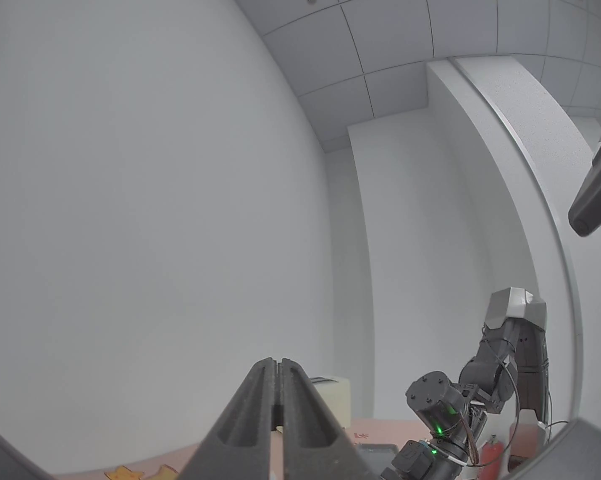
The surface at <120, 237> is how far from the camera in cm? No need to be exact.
34 cm
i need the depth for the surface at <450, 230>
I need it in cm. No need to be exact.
138 cm
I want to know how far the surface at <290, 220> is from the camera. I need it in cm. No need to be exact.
112 cm
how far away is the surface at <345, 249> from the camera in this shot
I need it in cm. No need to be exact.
179 cm
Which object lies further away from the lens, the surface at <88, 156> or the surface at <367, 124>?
the surface at <367, 124>
